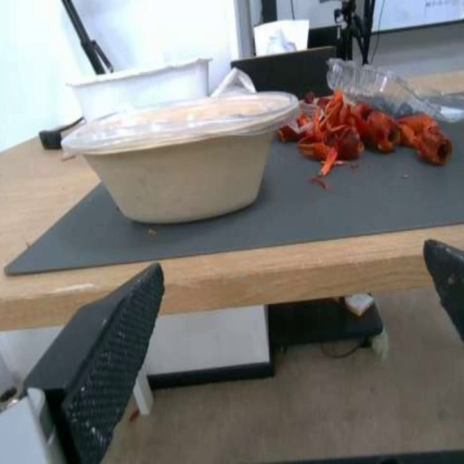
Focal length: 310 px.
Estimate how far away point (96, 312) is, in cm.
8.8
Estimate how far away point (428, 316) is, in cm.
131.4
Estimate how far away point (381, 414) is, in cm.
100.2
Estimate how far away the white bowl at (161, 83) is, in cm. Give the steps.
True size: about 18.9 cm
Edges: (78, 101), (208, 74)
Apparent size = sqrt((208 - 78)^2 + (101 - 74)^2) = 133 px
Depth = focal length * true size / apparent size = 310 * 18.9 / 133 = 44.1 cm
